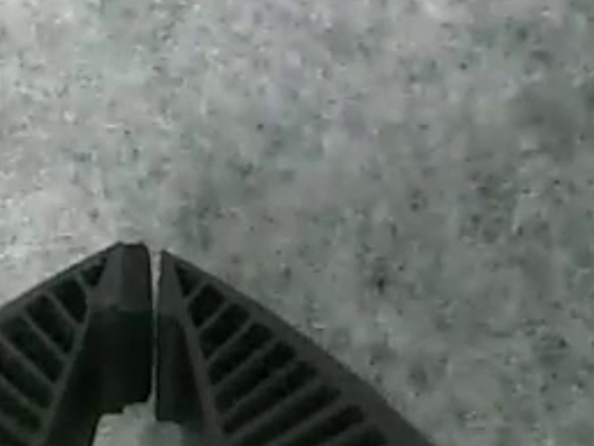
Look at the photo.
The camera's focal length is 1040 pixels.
please estimate depth for the spot at (253, 3) Answer: 13.4 centimeters
How far away does the spot at (21, 75) sit from the point where this was shot? Answer: 13.4 centimeters
How far into the scene is the spot at (54, 430), counting from the camera? Answer: 10.1 centimeters
What's the depth to the spot at (498, 3)? Answer: 13.4 centimeters
How far off is the spot at (572, 398) from whoever took this picture? Answer: 13.4 centimeters
